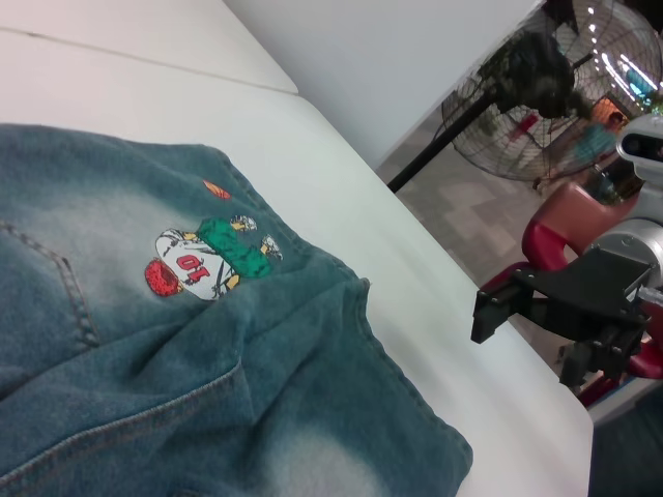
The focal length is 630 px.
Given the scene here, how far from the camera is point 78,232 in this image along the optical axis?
1.148 feet

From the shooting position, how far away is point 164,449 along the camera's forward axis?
10.41 inches

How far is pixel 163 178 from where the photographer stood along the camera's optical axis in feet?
1.470

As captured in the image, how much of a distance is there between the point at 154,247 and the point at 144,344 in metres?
0.099

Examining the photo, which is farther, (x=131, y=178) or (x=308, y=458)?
(x=131, y=178)

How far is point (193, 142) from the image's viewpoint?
0.545m

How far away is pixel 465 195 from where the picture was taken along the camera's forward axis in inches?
119.05

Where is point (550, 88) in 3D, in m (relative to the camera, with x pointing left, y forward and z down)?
(-0.587, 1.654, -0.424)

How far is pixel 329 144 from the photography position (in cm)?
81.6

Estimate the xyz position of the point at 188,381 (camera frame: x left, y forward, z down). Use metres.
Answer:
(0.060, 0.277, 0.057)

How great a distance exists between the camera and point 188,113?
0.580 m

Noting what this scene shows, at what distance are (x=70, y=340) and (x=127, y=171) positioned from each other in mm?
159

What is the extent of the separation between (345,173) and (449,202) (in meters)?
2.266

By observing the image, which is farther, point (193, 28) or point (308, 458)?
point (193, 28)

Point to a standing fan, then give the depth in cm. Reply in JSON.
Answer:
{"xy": [539, 83], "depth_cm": 165.7}

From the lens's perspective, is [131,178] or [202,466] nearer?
[202,466]

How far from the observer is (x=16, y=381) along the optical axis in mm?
253

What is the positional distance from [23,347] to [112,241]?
10.4 cm

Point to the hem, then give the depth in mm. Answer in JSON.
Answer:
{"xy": [409, 387], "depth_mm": 470}
